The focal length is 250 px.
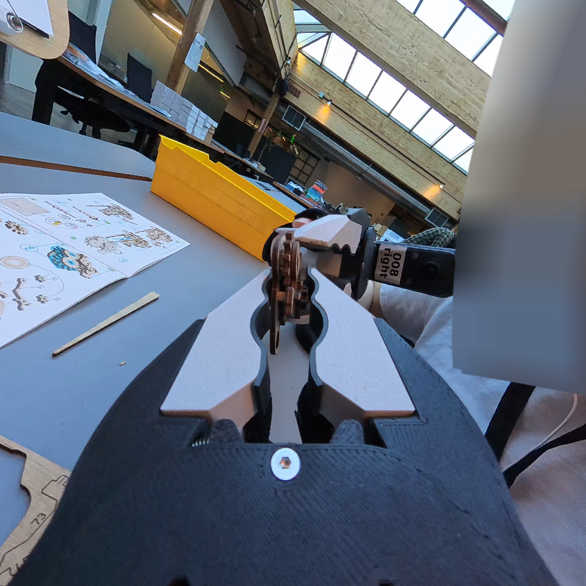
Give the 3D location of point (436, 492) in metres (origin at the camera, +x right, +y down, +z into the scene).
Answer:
(0.027, 0.037, 0.046)

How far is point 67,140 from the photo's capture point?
45.6cm

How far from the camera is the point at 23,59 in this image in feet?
10.04

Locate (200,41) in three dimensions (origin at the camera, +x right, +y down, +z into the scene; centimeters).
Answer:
(-132.2, -359.5, 352.1)

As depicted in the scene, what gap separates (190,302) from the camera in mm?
273

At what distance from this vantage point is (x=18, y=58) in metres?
3.02

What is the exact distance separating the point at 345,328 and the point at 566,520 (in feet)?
0.75

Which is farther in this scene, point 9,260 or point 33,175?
point 33,175

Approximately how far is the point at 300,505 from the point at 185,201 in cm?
53.1

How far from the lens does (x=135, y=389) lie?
0.07 meters

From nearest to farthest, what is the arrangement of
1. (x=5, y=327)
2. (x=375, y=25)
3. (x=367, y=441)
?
(x=367, y=441) < (x=5, y=327) < (x=375, y=25)

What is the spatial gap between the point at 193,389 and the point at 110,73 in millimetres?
6283

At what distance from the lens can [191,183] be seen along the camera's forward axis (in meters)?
0.46

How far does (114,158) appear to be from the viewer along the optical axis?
1.715 ft

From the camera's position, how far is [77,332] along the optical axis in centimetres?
17.4

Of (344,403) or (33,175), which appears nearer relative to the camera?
(344,403)

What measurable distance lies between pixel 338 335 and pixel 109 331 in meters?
0.19
